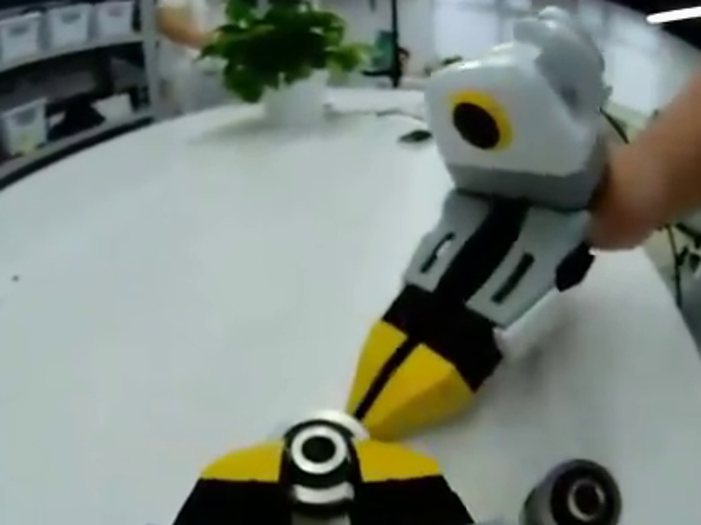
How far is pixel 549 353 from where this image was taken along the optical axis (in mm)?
183

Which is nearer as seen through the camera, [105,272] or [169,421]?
[169,421]

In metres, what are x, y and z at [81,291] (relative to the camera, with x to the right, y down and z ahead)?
(-0.209, 0.020, 0.224)

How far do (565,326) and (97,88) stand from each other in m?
2.883

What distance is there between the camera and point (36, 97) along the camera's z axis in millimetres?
1465

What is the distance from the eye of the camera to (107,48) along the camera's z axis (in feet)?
5.285

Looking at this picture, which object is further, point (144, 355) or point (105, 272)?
point (105, 272)

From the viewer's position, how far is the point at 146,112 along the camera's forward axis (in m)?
1.932

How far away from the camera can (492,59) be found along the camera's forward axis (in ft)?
0.378

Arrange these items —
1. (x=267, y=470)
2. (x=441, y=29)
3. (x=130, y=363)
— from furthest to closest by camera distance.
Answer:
(x=441, y=29), (x=130, y=363), (x=267, y=470)

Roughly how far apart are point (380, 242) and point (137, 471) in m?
0.232

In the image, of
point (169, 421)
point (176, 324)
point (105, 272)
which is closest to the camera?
point (169, 421)

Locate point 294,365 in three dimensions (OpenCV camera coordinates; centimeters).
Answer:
(-2.8, 5.2, 17.6)

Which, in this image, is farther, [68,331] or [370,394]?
[68,331]

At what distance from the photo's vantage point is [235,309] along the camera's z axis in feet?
0.696

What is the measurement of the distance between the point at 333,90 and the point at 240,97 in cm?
92.8

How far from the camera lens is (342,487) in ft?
0.355

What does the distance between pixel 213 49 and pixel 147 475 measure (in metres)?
0.725

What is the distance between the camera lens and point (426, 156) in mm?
526

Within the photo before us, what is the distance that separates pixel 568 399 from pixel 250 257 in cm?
23.4

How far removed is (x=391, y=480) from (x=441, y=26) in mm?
5276

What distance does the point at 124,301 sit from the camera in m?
0.215

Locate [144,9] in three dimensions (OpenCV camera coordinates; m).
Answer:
(-1.232, -1.634, 1.569)
